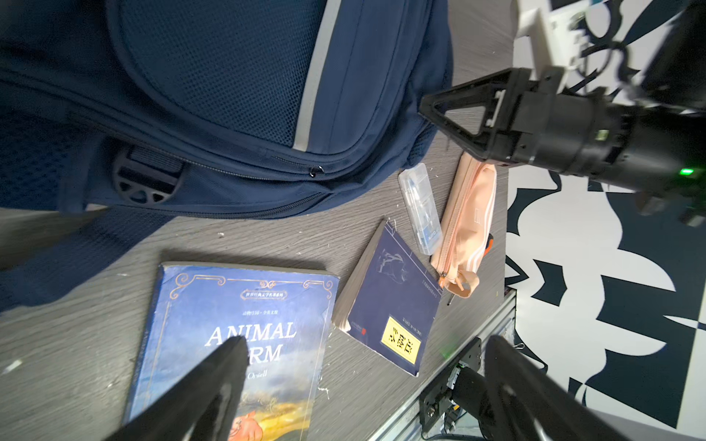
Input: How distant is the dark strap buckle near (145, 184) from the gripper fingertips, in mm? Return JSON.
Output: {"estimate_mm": 149}
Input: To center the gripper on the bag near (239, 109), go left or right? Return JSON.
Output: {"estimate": "left"}
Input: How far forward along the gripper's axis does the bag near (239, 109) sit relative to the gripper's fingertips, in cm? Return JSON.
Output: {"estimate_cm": 9.5}
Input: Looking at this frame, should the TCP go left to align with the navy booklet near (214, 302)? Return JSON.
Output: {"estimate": true}
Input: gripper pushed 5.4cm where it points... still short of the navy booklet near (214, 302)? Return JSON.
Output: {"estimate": true}
